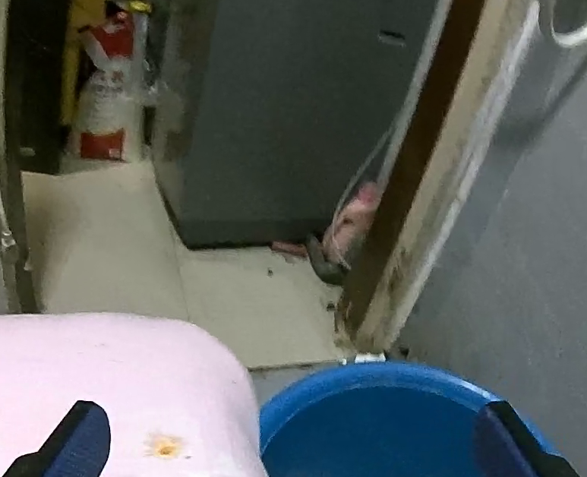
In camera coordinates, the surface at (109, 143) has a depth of 138.1 cm.
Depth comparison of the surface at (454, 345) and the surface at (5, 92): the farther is the surface at (454, 345).
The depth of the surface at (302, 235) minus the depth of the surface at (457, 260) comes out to 35.8 cm.
